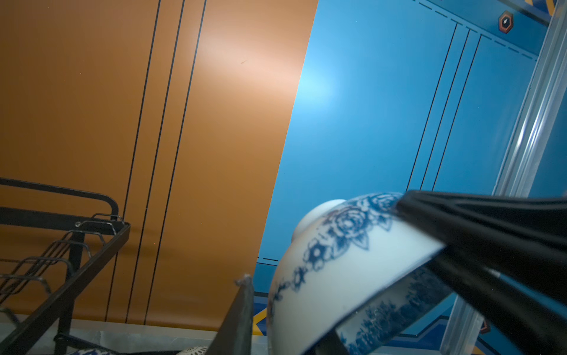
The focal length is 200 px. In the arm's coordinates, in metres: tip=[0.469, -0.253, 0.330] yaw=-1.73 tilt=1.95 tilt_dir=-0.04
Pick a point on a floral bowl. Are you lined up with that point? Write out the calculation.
Floral bowl: at (338, 276)
Where the gripper would land, going straight down: (274, 289)
Error right in the image ≈ 0.013 m
Error up in the image ≈ -0.030 m (measured in the arm's xy plane; from this camera angle, the point appears above the landing spot)
Image right, in the arm's axes = (cos(yaw), sin(yaw)) = (cos(-1.73), sin(-1.73)) = (-0.159, -0.987)
Image up, in the arm's axes = (-sin(yaw), cos(yaw)) = (0.987, -0.159)
Move = error right * image right + error up * image up = 0.013 * (-0.159, -0.987) + (-0.030) * (0.987, -0.159) = (-0.032, -0.008) m
Target = tip + move = (0.469, -0.253) + (-0.032, -0.008) = (0.437, -0.261) m
Length of the move = sqrt((-0.032)^2 + (-0.008)^2) = 0.033 m
Lined up (within 0.02 m)? 0.033 >= 0.02, so no
